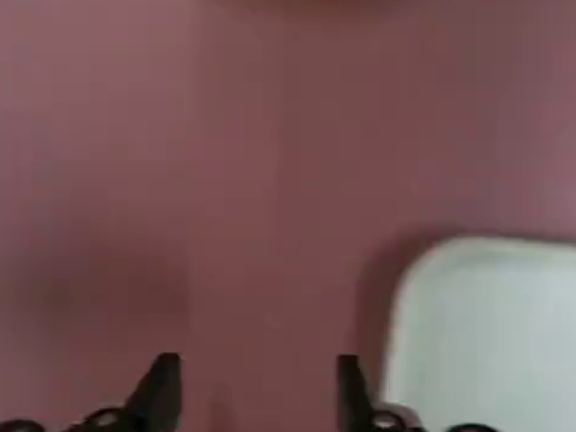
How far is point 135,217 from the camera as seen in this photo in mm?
190

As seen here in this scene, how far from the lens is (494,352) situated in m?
0.221

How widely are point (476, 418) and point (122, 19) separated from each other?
0.237 metres

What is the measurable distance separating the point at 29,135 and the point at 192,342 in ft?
0.346

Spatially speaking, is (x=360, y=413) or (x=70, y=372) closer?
(x=360, y=413)

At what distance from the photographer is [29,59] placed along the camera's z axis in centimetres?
17.7

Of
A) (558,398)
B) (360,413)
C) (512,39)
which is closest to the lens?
(360,413)

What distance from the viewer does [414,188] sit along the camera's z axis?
0.687 ft

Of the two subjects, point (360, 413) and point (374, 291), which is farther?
point (374, 291)

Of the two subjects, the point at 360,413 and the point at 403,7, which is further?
the point at 403,7

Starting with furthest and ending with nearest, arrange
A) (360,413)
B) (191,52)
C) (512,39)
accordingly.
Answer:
(512,39), (191,52), (360,413)

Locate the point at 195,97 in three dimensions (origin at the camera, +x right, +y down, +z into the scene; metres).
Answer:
(-0.037, -0.048, 0.189)

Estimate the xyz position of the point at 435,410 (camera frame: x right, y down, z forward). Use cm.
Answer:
(6.9, 9.2, 21.9)

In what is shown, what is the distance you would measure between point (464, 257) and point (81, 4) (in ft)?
0.624

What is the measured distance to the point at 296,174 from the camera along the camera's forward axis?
0.199 metres

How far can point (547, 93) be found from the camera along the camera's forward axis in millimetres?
216

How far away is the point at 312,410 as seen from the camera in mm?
212

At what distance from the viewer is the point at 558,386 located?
0.230m

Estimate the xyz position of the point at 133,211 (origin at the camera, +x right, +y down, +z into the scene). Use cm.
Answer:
(-6.3, -0.2, 18.9)

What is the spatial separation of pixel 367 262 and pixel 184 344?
0.287 ft

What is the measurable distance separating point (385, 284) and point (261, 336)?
6.0cm

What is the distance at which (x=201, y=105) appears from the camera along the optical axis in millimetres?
190

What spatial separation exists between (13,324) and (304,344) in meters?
0.121
